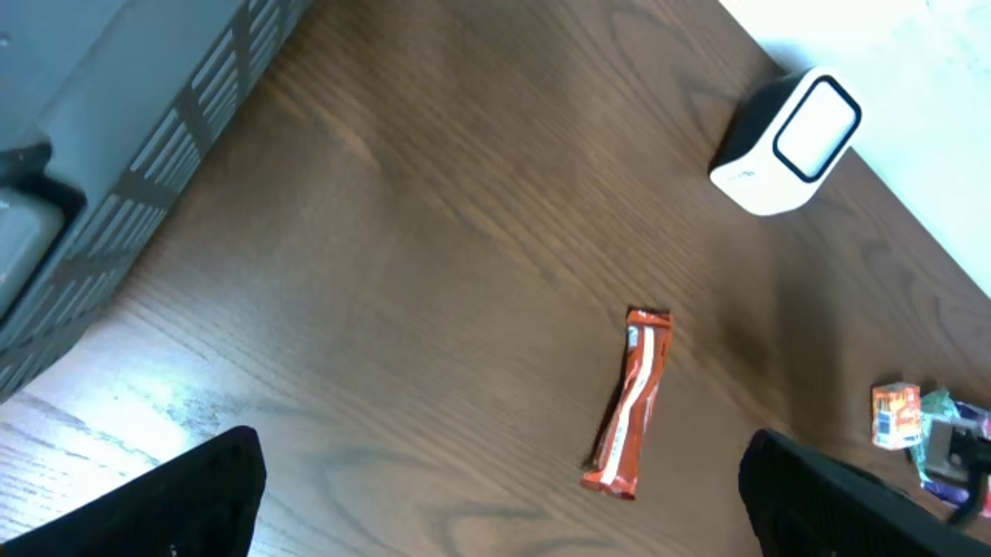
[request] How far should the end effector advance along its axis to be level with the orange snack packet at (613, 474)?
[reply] Around 26.0 cm.
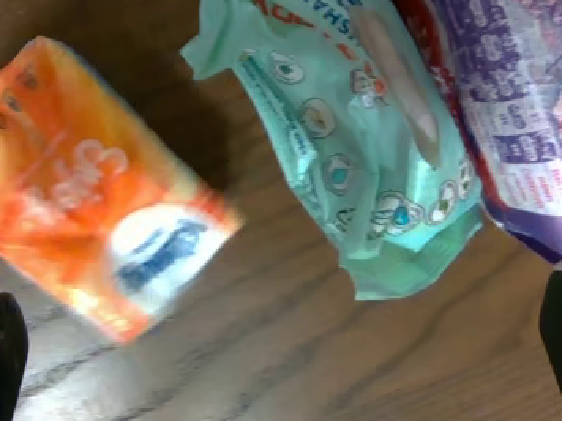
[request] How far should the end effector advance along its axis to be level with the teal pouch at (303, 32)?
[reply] Around 5.6 cm.
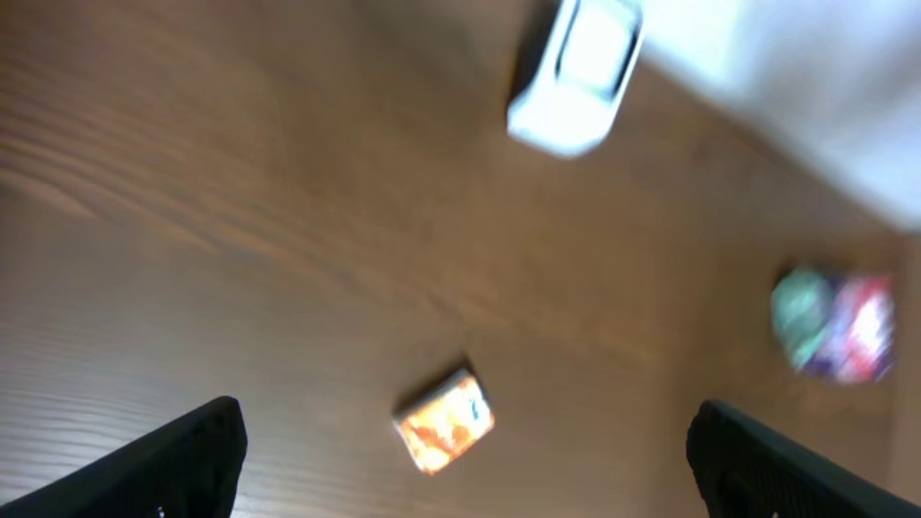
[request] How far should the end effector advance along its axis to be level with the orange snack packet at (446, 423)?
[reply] Around 21.5 cm.
